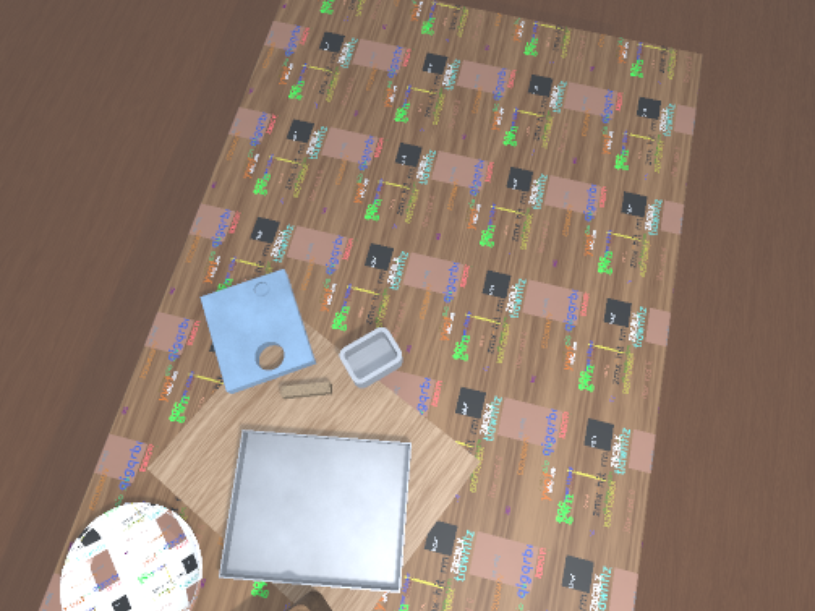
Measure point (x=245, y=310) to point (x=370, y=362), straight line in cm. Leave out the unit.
18.2

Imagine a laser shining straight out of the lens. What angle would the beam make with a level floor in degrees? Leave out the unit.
72

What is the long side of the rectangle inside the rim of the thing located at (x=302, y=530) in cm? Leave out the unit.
21.1

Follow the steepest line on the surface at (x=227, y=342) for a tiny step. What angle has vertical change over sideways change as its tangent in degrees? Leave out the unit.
0

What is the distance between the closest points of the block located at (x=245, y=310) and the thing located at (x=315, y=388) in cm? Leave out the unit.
1.8

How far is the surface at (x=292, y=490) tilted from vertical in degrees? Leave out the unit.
90

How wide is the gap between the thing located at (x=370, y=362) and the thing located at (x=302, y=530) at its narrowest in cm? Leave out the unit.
6.7

